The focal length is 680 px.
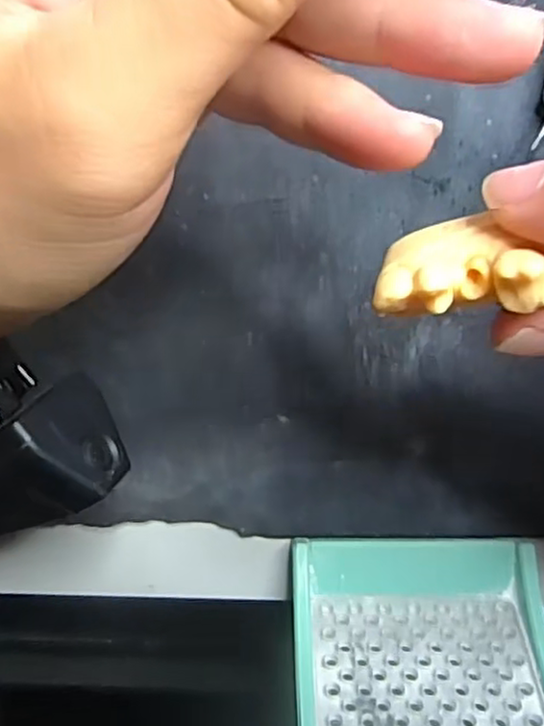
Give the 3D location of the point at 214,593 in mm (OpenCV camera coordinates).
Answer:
(-19, 76, 216)

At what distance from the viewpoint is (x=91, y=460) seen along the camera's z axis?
0.166 m

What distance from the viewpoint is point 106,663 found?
0.324 meters

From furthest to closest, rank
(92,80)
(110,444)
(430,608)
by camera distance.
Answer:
(430,608)
(110,444)
(92,80)

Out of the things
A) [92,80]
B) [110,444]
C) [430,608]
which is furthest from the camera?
[430,608]

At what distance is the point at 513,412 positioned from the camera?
0.700 feet

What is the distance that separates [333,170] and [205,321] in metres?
0.061

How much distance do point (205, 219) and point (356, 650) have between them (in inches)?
5.45

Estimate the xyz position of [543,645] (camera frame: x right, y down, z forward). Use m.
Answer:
(0.078, 0.082, 0.188)

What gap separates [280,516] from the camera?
212mm

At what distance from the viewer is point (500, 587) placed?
0.677ft

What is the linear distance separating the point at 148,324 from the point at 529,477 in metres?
0.129

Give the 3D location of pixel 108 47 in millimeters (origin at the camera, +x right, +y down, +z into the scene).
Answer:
(-23, -43, 100)

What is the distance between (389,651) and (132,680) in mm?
187

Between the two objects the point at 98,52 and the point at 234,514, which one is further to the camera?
the point at 234,514

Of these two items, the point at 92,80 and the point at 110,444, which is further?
the point at 110,444

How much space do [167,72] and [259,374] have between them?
0.395 ft

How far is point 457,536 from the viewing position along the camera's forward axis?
0.694 feet

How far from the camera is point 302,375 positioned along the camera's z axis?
0.704 feet

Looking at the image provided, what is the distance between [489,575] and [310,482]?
0.208 ft

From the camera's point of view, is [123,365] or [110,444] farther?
[123,365]

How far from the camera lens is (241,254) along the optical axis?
21.7 cm

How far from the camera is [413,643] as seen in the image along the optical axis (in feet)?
0.631
